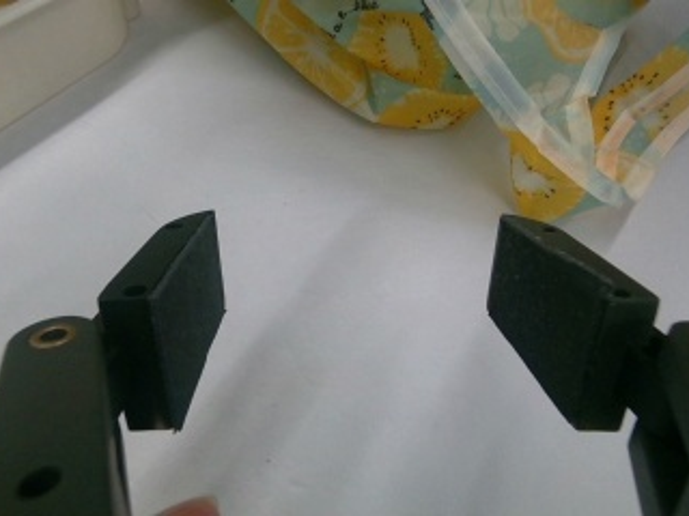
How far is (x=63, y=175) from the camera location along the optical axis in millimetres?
163

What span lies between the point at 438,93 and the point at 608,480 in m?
0.147

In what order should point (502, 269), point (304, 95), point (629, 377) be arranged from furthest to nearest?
point (304, 95) > point (502, 269) > point (629, 377)

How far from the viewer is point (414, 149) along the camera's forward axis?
0.197 meters

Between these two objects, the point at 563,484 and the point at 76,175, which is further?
the point at 76,175

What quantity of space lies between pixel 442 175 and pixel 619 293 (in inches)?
4.86

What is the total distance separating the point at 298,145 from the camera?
188 millimetres

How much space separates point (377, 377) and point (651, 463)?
8.8 cm

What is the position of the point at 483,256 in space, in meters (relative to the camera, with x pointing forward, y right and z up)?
(0.178, 0.052, 0.000)

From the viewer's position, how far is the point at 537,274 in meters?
0.093

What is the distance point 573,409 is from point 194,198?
13.6 cm

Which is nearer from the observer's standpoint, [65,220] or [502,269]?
[502,269]

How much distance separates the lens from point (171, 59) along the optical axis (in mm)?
197

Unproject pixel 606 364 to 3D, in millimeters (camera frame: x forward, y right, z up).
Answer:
(79, 43, -18)

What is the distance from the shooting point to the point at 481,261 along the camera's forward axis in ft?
0.580

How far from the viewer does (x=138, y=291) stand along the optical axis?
0.071 metres

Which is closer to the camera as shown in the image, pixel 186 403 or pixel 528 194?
pixel 186 403

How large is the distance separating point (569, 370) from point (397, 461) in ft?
0.234

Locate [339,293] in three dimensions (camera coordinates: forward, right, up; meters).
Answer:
(0.160, -0.002, -0.012)

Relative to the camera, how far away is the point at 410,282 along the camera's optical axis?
167 mm

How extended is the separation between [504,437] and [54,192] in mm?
172

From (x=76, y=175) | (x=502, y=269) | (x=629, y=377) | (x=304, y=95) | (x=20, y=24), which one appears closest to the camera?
(x=629, y=377)

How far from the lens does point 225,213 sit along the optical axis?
167 mm
